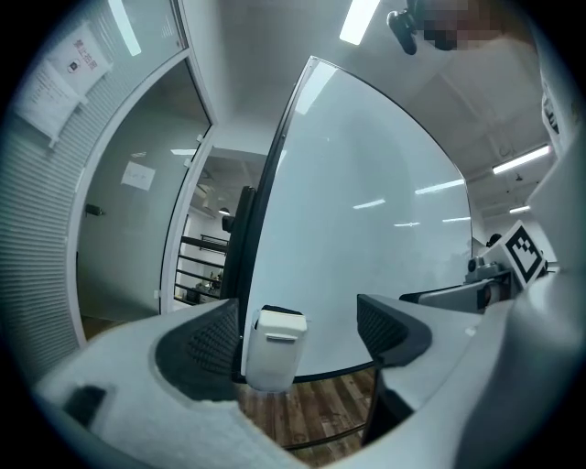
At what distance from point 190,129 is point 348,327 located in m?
1.890

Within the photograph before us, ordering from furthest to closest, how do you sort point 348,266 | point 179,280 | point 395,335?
point 179,280
point 348,266
point 395,335

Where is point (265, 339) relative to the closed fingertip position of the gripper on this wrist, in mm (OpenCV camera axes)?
(-40, 59, 14)

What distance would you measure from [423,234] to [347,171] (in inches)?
11.31

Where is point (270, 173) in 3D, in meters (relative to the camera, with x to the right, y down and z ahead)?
(-0.040, -0.094, 0.205)

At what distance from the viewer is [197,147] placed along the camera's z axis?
1203 millimetres

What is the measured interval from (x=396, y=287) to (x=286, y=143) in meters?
0.377

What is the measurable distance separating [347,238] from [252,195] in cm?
17.2

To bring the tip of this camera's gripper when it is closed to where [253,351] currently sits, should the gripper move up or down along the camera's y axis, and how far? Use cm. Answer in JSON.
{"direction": "down", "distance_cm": 8.0}

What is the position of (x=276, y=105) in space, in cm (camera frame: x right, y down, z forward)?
(-27.9, -180.9, 153.0)

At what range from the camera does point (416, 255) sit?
0.943ft

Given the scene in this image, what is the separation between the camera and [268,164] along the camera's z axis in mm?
204

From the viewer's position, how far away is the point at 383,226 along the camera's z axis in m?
0.260

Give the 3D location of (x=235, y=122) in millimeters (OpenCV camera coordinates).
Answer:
(-796, -1479, 1455)

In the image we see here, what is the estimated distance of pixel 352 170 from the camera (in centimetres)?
25.0

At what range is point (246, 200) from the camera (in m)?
0.184

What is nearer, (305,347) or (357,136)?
(305,347)

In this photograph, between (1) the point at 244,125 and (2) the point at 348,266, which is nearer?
(2) the point at 348,266

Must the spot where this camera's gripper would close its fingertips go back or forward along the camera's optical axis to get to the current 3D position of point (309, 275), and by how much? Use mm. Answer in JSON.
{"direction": "forward", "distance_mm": 102}

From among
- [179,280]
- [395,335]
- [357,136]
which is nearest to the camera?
[395,335]

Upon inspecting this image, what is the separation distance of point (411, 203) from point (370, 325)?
0.371 meters

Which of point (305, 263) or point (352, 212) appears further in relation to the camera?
point (352, 212)

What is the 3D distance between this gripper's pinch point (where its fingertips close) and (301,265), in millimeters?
100

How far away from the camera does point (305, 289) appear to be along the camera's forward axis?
20.8 centimetres

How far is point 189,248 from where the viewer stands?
2.613 m

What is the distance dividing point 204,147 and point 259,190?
1.713 m

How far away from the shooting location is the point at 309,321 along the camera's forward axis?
0.206 metres
